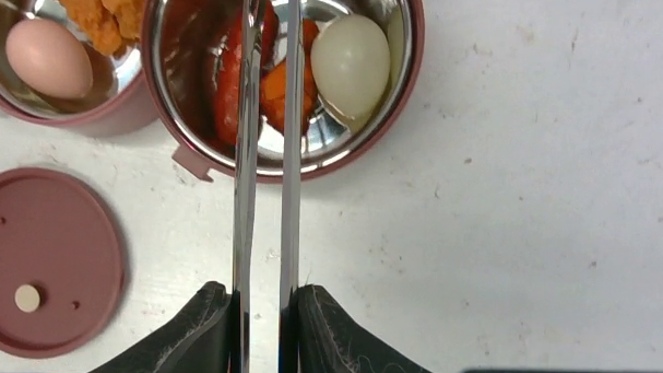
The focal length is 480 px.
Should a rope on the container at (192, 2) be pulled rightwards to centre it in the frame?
Yes.
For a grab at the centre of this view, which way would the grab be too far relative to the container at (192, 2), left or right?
Right.
